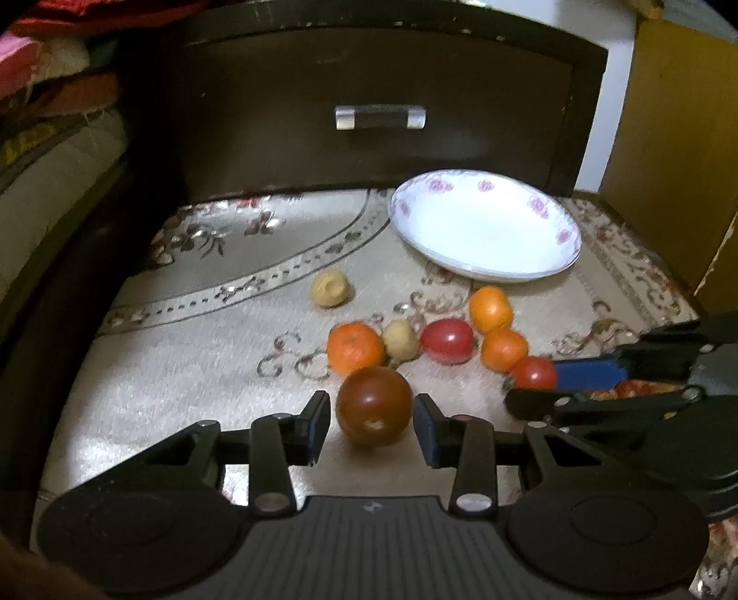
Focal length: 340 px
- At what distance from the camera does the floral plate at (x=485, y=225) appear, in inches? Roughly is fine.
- 13 inches
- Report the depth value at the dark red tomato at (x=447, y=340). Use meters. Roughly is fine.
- 0.20 meters
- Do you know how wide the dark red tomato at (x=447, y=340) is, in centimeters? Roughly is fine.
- 3 centimeters
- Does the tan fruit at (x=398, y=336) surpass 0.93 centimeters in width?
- yes
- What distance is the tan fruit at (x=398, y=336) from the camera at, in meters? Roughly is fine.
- 0.21 meters
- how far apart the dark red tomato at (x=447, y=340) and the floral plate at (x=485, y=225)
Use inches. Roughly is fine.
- 7 inches
